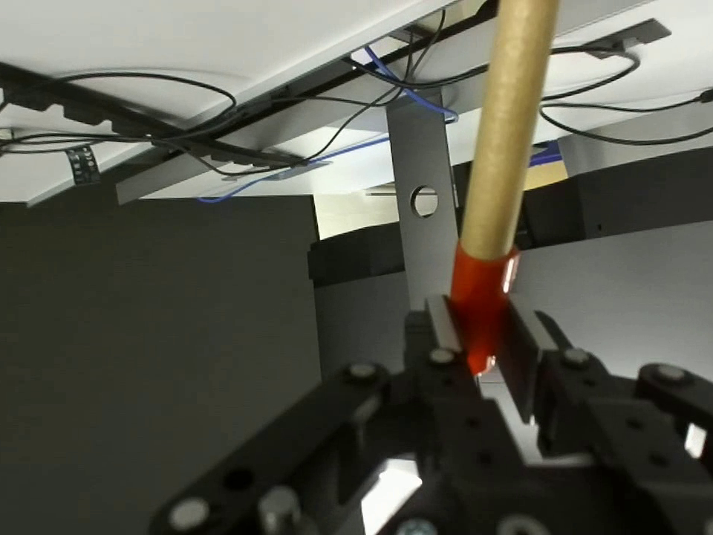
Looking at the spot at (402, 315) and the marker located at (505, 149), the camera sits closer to the marker located at (505, 149).
